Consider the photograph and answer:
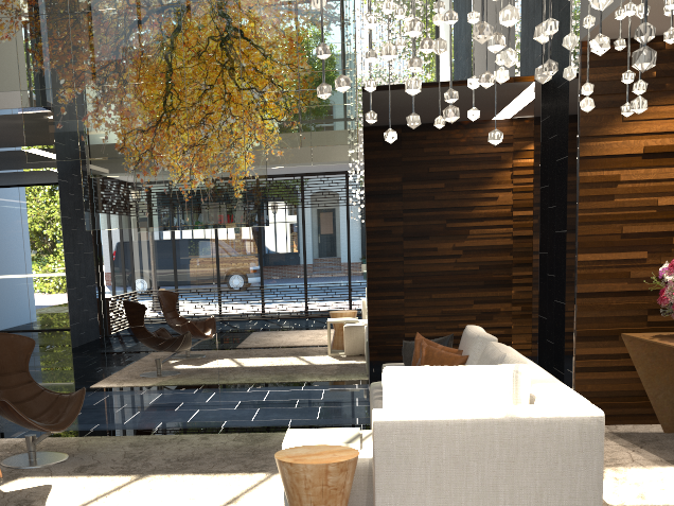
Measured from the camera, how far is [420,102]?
31.5 feet

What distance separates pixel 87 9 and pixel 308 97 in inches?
74.5

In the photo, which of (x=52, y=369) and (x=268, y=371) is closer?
(x=268, y=371)

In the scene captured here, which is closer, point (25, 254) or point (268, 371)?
point (268, 371)

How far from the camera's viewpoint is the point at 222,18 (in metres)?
7.53

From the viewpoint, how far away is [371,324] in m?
11.4

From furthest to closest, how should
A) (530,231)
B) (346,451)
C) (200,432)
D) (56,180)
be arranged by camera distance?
1. (56,180)
2. (530,231)
3. (200,432)
4. (346,451)

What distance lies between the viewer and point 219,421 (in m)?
7.69

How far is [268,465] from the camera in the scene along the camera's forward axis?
603 centimetres

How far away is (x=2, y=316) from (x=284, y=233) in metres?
11.2

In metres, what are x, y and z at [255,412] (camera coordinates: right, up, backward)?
(-0.72, -1.42, -8.09)

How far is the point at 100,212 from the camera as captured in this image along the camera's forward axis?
7.57 metres

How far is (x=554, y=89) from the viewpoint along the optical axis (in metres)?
7.86

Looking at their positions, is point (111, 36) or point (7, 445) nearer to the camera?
point (7, 445)

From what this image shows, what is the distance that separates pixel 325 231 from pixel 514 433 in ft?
14.9

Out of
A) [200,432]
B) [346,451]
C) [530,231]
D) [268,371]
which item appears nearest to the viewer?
[346,451]

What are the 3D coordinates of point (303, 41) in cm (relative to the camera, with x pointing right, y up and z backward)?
(-28, 161, -752)

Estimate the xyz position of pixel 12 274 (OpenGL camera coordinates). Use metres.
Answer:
(-6.37, -0.39, -17.71)

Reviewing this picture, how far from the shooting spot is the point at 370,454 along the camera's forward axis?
4496mm

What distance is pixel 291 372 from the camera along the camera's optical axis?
8479 mm

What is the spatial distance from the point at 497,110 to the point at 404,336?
2.81 metres

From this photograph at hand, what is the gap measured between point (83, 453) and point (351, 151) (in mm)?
3626

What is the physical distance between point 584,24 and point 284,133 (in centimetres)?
480
